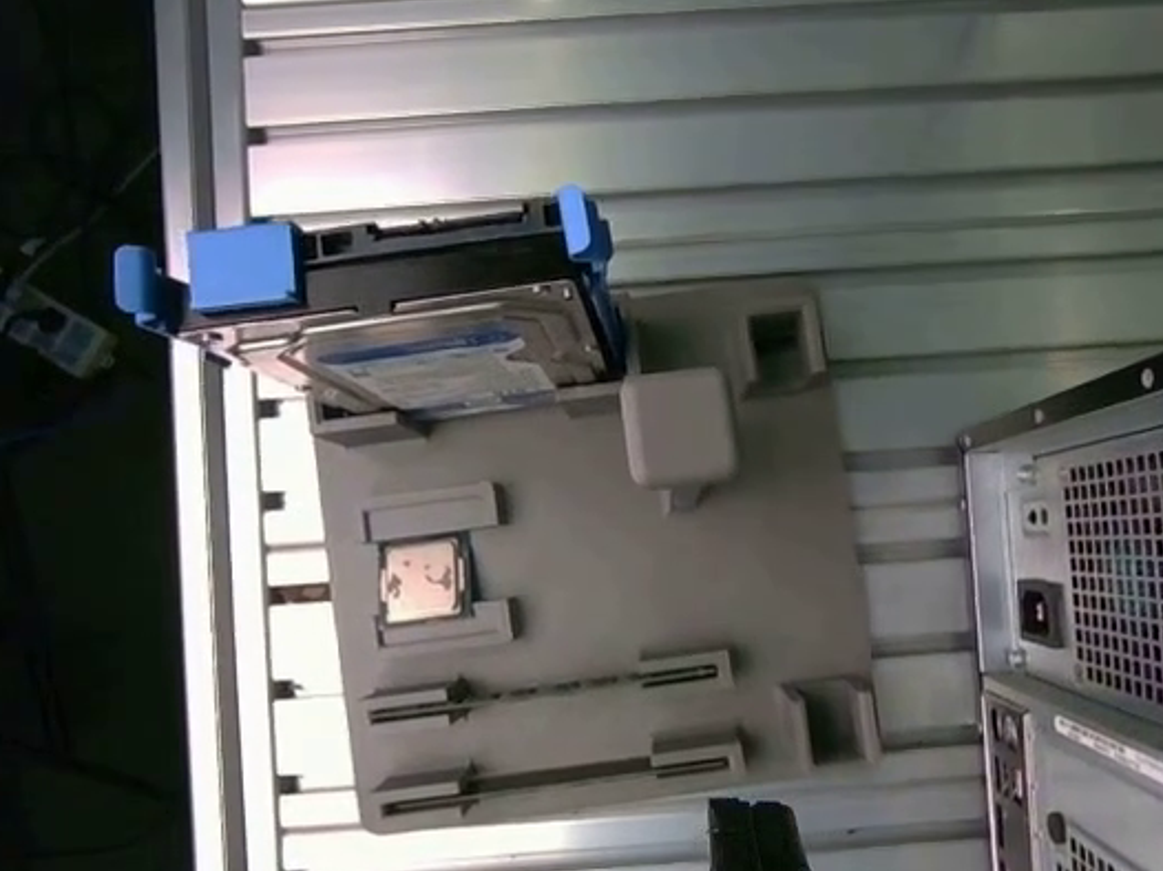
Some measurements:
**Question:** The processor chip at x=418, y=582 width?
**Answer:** 3.4cm

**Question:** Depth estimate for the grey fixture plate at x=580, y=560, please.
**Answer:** 36.3cm

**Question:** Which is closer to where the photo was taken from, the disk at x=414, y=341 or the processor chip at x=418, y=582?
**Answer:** the disk

